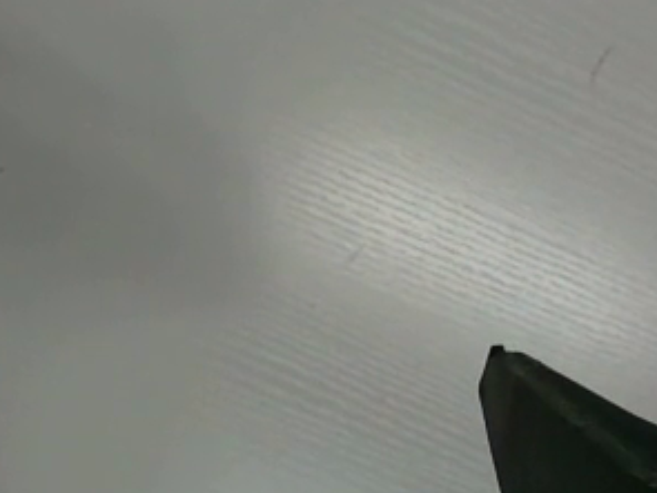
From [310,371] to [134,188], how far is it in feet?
0.30

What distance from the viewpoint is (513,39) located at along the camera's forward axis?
0.31 metres

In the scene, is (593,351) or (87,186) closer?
(87,186)

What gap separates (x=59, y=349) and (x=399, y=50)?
0.16m

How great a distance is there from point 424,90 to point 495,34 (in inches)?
1.24

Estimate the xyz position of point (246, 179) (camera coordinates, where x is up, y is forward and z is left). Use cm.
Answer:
(2.3, 30.5, 2.9)

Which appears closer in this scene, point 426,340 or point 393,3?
point 393,3

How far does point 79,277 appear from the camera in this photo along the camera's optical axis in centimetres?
30.1

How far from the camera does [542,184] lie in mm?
324

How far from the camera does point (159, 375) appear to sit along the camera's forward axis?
0.31 metres

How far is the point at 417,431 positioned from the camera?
13.08 inches

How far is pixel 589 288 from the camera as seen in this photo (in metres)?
0.33

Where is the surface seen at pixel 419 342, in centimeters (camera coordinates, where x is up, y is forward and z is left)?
(-3.6, 32.6, -3.3)

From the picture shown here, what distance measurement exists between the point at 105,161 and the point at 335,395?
11.9 cm

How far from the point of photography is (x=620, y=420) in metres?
0.11

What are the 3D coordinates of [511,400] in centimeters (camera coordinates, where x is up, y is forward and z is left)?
(-2.3, 13.2, -2.7)

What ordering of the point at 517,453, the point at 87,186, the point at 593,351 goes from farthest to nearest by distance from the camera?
the point at 593,351 > the point at 87,186 > the point at 517,453

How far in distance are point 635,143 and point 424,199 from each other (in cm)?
8.1

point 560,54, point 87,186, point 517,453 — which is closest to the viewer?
point 517,453

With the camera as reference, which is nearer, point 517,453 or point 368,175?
point 517,453

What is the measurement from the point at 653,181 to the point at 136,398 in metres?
0.20

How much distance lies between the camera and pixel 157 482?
31.8 centimetres

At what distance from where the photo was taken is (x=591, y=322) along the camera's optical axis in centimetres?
33.6
